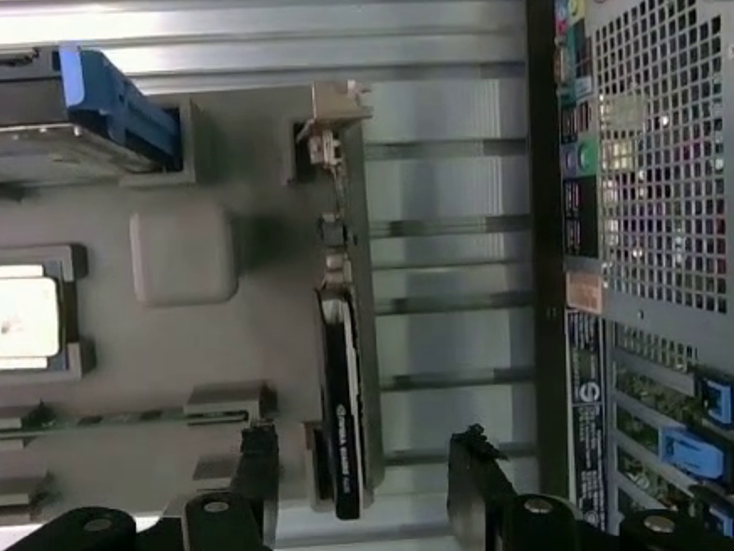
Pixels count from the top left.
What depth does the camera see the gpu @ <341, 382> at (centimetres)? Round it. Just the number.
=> 26
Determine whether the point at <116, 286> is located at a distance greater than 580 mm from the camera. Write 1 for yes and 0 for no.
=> 0
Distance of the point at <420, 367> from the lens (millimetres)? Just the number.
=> 349
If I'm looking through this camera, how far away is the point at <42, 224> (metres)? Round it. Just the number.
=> 0.32
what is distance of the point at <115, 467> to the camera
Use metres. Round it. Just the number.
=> 0.33
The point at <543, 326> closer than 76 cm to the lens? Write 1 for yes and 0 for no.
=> 1
